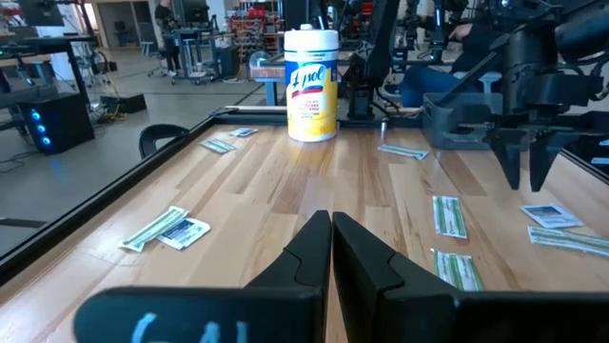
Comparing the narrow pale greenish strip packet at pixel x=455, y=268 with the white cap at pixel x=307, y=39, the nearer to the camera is the narrow pale greenish strip packet.
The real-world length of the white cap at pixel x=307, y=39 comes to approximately 101 millimetres.
